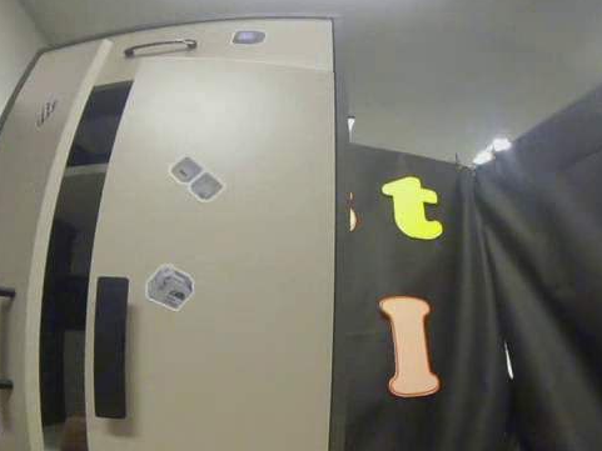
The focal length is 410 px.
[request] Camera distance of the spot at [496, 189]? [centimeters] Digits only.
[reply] 115.2
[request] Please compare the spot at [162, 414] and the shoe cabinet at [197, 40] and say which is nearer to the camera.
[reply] spot at [162, 414]
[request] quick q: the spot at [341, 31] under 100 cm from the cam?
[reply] Yes.
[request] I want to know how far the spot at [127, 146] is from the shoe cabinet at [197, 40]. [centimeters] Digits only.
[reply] 28.4
